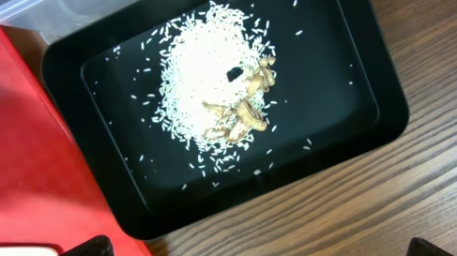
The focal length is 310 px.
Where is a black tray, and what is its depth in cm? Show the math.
Position in the image: (350, 116)
Edges: (78, 145), (376, 23)
Span in pixels = sqrt((376 - 78)^2 + (145 - 23)^2) = 322 px
Real span ≈ 27.0 cm
Depth = focal length * real span / span in pixels = 310 * 27.0 / 322 = 26.0 cm
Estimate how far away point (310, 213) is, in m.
0.30
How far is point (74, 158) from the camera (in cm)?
29.9
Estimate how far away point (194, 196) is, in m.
0.30
